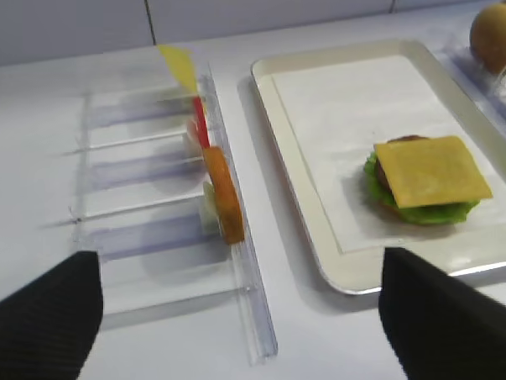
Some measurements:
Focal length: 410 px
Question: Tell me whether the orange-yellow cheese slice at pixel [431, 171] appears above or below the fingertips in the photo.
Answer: Above.

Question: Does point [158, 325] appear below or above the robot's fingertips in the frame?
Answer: Below.

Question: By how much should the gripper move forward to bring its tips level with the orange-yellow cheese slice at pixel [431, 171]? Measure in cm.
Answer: Roughly 28.5 cm.

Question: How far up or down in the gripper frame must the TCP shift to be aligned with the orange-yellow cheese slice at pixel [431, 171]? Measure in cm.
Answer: Down: 7.0 cm.

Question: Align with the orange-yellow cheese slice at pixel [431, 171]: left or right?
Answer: Right.

